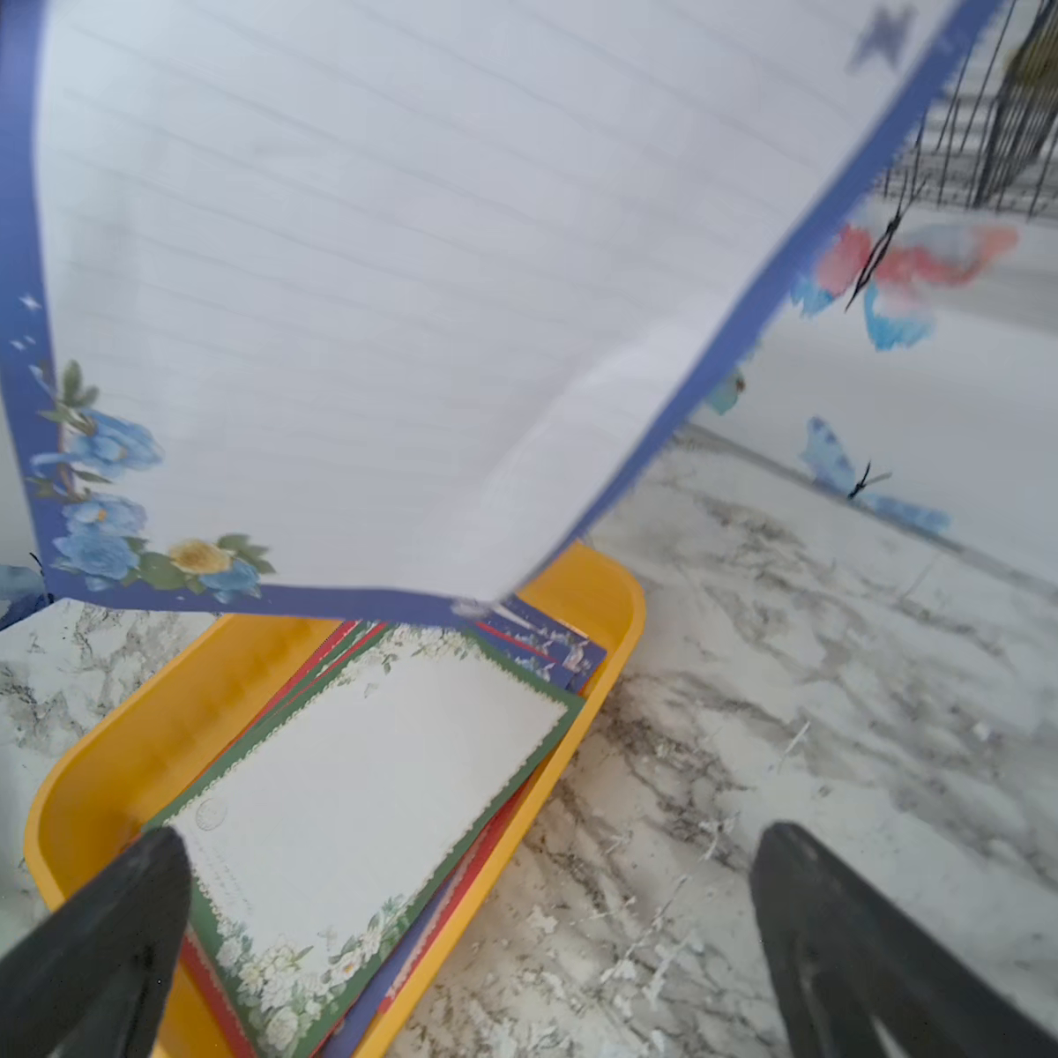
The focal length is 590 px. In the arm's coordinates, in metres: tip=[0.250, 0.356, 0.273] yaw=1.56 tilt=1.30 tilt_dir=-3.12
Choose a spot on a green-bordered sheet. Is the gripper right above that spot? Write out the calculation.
Green-bordered sheet: at (365, 778)
Going straight down, the gripper lands: below the image
Offset right in the image: about -0.101 m
Offset up in the image: about 0.153 m
Image right, in the arm's axes = (cos(yaw), sin(yaw)) = (cos(1.56), sin(1.56)) = (0.011, 1.000)
Image up, in the arm's axes = (-sin(yaw), cos(yaw)) = (-1.000, 0.011)
Move = offset right * image right + offset up * image up = -0.101 * (0.011, 1.000) + 0.153 * (-1.000, 0.011) = (-0.154, -0.099) m
Target = tip + move = (0.250, 0.356) + (-0.154, -0.099) = (0.096, 0.257) m
Distance to move = sqrt((-0.154)^2 + (-0.099)^2) = 0.183 m
Lined up (within 0.02 m)? 0.183 >= 0.02, so no
